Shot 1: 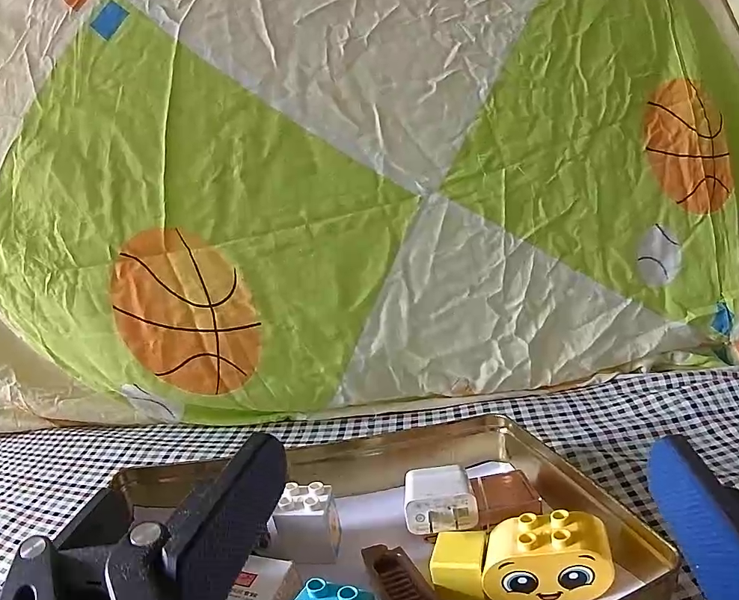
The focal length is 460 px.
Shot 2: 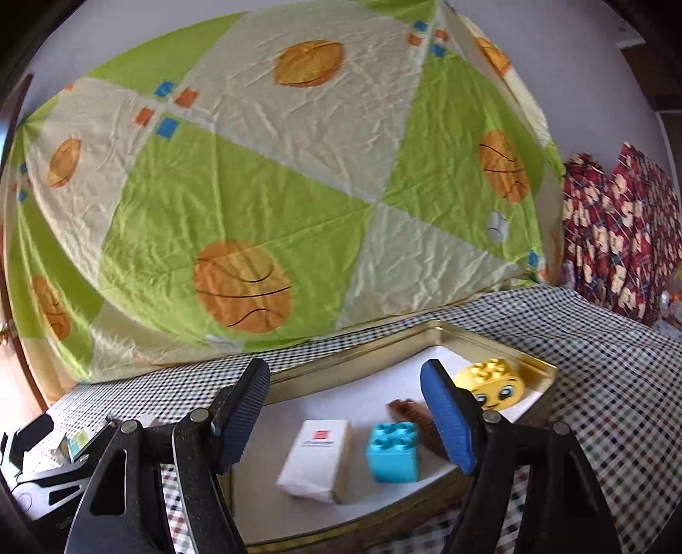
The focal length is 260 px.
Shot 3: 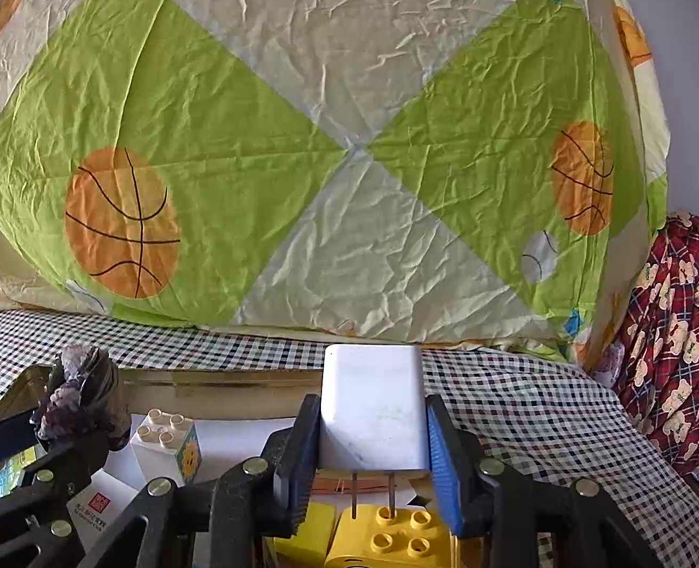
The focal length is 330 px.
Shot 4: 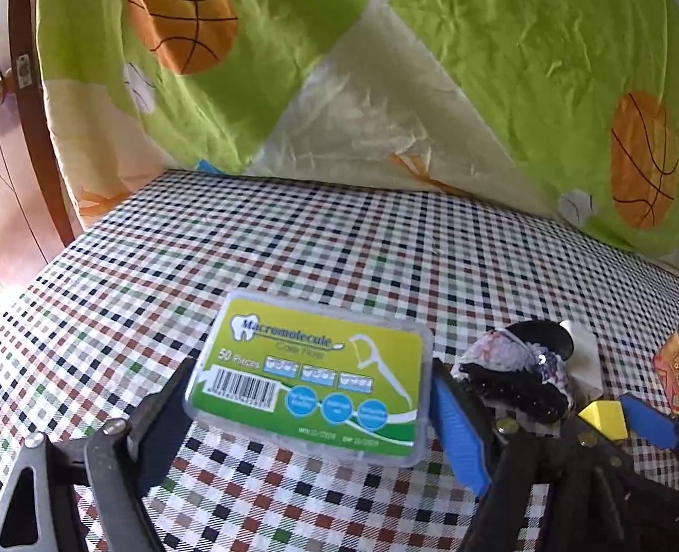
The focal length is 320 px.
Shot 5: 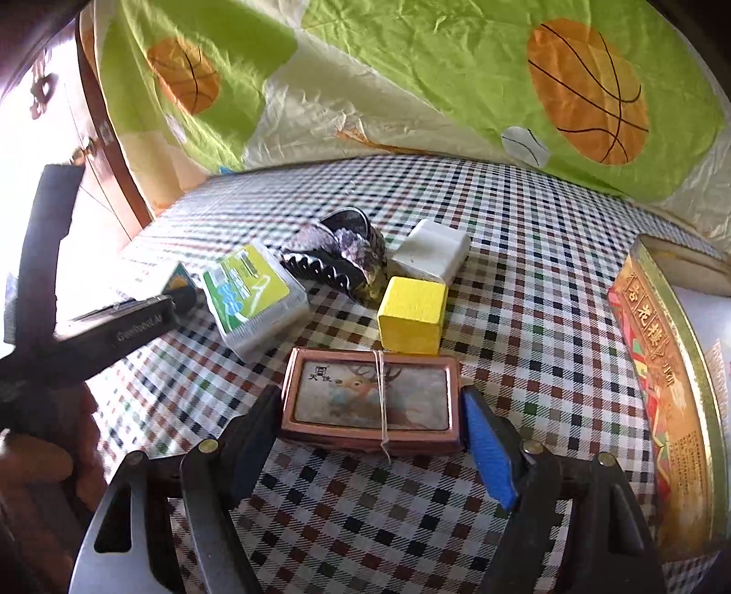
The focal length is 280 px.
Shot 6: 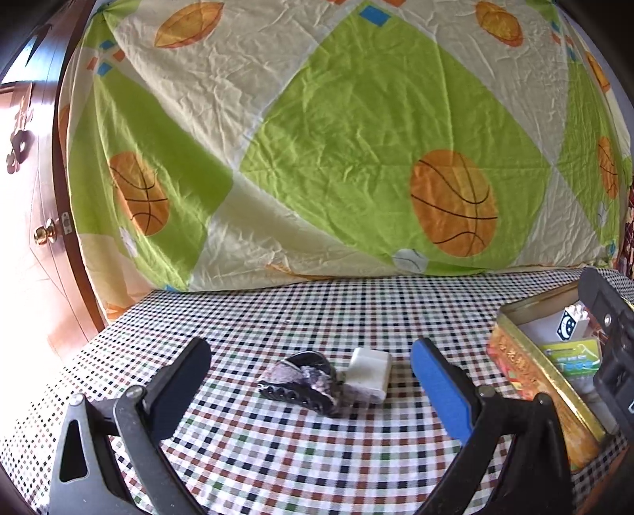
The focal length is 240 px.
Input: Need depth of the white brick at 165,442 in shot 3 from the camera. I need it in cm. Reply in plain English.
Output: I'd estimate 14.1 centimeters.
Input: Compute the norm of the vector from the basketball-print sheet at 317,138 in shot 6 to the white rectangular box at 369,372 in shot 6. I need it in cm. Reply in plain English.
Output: Somewhere around 28.0 centimeters.
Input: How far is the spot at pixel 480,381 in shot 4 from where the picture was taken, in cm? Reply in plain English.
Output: That's 14.1 centimeters.
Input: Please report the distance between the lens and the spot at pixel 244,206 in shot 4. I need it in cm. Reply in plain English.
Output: Roughly 28.7 centimeters.
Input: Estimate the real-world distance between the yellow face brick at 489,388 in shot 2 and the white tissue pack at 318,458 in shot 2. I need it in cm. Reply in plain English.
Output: Best guess: 15.2 centimeters.
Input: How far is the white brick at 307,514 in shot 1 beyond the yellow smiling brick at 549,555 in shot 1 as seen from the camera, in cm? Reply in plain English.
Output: Approximately 6.5 centimeters.
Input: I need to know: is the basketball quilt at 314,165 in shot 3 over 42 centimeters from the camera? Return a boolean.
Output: false
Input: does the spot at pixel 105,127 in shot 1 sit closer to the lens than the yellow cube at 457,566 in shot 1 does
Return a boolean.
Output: false
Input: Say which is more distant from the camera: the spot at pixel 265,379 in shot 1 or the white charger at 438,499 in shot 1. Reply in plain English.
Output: I'd go with the spot at pixel 265,379 in shot 1.
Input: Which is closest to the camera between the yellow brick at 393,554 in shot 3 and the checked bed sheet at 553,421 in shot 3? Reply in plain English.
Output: The yellow brick is closer to the camera.
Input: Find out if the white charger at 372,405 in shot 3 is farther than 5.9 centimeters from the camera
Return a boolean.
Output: true
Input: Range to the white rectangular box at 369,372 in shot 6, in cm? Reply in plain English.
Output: 19.1 centimeters from the camera.
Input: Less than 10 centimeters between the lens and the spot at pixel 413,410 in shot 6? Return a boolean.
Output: false
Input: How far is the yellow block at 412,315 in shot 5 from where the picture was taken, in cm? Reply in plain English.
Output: I'd say 12.2 centimeters.
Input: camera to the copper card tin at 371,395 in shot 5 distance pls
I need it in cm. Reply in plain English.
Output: Somewhere near 10.7 centimeters.
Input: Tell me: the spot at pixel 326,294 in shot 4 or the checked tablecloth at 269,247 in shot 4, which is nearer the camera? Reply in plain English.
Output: The spot at pixel 326,294 in shot 4 is the nearer one.
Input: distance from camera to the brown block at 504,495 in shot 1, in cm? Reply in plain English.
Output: The brown block at 504,495 in shot 1 sits about 25.5 centimeters away.
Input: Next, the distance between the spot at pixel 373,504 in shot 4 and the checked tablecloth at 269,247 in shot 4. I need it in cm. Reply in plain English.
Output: Somewhere around 19.3 centimeters.
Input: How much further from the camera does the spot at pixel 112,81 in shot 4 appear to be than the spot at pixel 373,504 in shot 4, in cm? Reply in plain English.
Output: Close to 14.1 centimeters.
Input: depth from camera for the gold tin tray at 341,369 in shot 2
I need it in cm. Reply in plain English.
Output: 30.2 centimeters.
